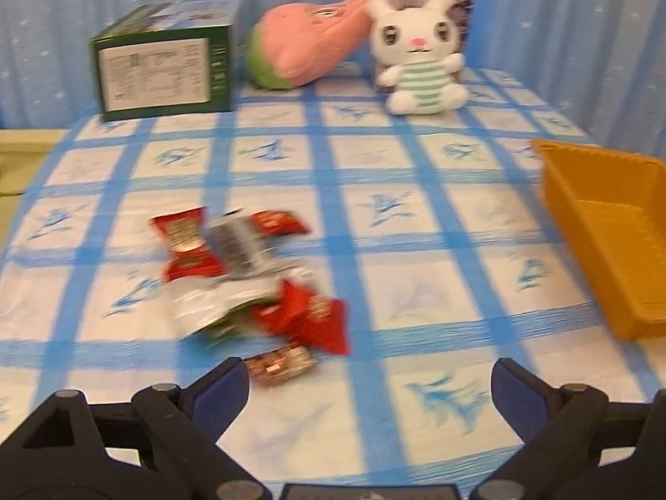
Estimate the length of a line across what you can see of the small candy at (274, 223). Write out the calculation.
Real size ~ 4.6 cm
Opposite edges: (253, 223), (303, 223)
Size in pixels = 303 - 253 = 50 px
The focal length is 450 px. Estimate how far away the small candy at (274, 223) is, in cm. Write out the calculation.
Distance from the camera = focal length * real size / size in pixels = 450 * 4.6 / 50 = 41.4 cm
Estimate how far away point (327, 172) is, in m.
0.493
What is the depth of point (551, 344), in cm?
34.6
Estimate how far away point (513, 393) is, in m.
0.116
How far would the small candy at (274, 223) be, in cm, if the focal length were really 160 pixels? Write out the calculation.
Distance from the camera = focal length * real size / size in pixels = 160 * 4.6 / 50 = 14.7 cm
